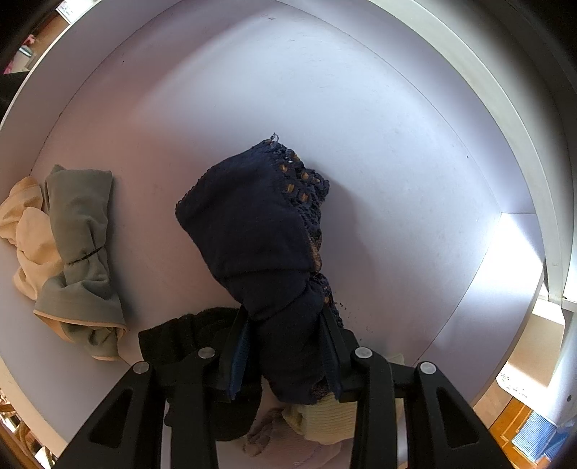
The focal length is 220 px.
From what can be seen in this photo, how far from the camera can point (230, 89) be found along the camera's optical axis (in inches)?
4.98

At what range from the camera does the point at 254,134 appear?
130 mm

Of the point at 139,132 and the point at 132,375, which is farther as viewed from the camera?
the point at 139,132

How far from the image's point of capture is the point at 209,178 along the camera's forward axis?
9.3 cm

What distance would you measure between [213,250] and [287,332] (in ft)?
0.16

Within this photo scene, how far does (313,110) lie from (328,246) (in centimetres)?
9.4

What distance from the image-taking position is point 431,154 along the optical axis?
0.14 meters

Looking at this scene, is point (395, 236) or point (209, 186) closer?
point (209, 186)

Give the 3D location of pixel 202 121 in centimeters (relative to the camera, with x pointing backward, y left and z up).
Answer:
(-12.7, 5.6, 8.7)

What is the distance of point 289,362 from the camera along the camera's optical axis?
100 mm

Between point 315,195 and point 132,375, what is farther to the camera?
point 315,195

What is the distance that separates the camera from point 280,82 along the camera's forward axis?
5.04 inches

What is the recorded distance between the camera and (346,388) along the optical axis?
0.204 ft

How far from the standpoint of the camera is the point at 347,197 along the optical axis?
0.14 metres

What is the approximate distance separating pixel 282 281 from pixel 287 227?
0.076 feet

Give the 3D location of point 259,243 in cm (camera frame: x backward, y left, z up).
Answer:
(-9.2, 1.0, 0.2)

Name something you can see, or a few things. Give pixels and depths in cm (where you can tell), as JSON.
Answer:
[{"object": "pale tub", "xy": [361, 108], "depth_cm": 13.3}, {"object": "cream cloth", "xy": [22, 231]}]

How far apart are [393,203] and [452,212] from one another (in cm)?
6.3
